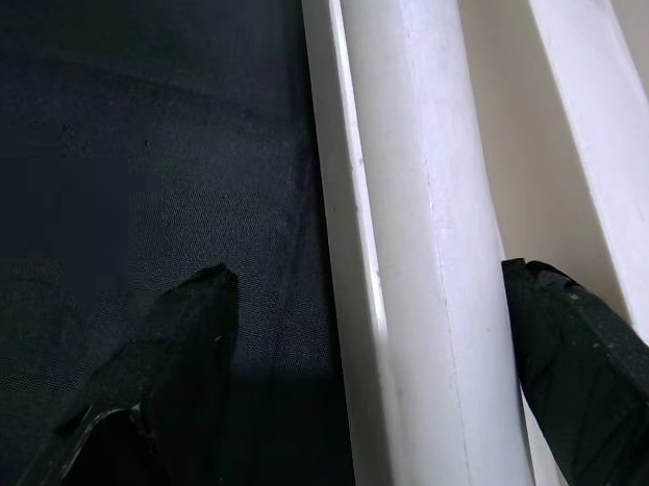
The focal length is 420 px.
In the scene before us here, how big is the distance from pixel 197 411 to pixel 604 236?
9.6 cm

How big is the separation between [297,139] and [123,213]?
0.218ft

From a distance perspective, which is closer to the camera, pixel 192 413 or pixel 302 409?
pixel 192 413

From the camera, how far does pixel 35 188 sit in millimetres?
129

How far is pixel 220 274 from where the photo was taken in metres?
0.09

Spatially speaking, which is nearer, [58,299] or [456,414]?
[456,414]

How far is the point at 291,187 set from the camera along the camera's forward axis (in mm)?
153

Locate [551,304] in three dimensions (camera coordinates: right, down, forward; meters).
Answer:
(0.041, 0.011, 0.076)

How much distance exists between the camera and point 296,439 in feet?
0.40

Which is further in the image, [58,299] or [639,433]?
[58,299]

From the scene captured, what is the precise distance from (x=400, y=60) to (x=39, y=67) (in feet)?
0.41

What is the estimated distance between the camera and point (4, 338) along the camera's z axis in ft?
0.37

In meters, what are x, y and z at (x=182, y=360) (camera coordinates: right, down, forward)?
(-0.023, 0.019, 0.068)

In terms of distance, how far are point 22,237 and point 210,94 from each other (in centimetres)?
7.9

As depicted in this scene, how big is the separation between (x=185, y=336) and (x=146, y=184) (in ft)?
0.28

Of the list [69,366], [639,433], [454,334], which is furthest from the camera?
[69,366]

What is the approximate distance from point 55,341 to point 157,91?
91 millimetres

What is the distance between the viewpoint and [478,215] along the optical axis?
0.09m

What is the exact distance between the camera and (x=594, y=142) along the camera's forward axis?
106mm

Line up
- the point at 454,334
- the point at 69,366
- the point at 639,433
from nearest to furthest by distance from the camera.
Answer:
the point at 639,433 < the point at 454,334 < the point at 69,366

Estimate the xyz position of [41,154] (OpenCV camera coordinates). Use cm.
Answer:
(-8.9, -2.8, 13.3)

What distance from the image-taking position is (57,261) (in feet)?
0.41

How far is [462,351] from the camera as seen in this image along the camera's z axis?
0.08 meters
